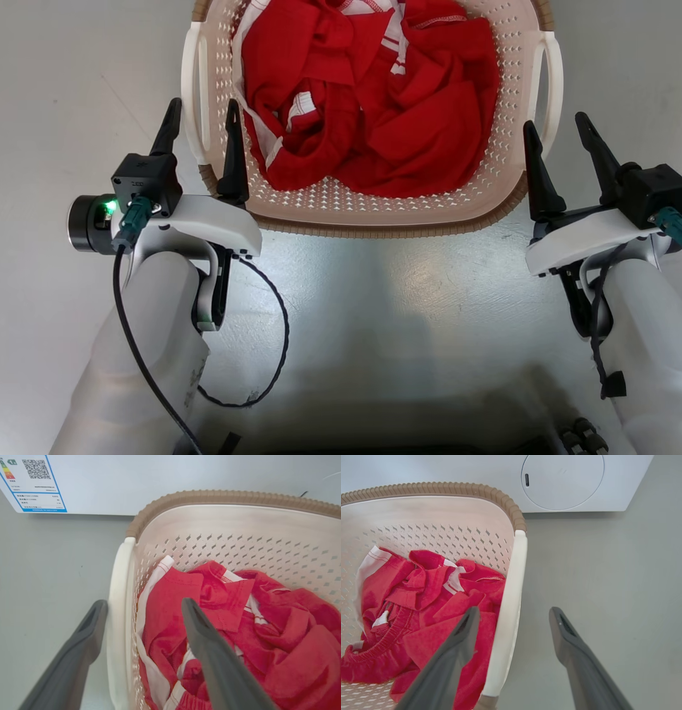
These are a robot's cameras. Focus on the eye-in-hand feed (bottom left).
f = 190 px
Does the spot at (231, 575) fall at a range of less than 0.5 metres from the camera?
Yep

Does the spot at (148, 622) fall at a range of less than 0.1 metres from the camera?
Nope

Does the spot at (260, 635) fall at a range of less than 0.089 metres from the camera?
Nope

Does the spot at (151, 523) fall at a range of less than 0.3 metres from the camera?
Yep

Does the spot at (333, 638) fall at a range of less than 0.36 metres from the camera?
Yep

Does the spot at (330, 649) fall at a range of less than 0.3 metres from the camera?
Yep

